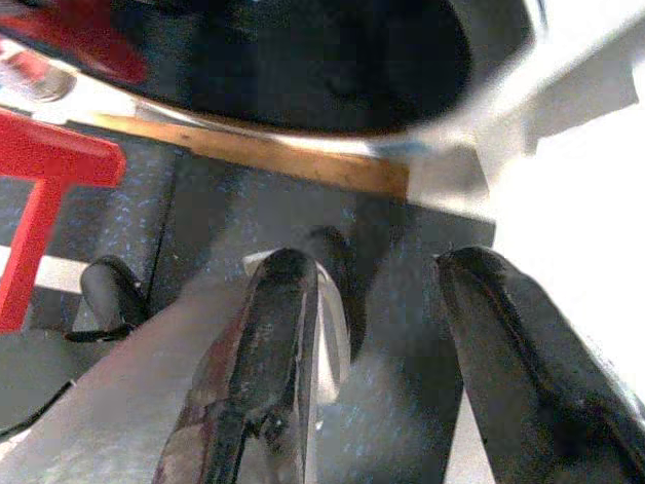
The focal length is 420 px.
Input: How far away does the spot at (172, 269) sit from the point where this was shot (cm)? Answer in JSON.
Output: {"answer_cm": 61.6}
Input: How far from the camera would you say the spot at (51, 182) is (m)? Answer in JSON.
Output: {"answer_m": 0.500}
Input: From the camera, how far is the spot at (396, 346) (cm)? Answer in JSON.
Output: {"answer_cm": 61.2}
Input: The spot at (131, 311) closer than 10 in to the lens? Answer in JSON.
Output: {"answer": false}
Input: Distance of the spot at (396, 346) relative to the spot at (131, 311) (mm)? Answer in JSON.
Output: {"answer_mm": 381}
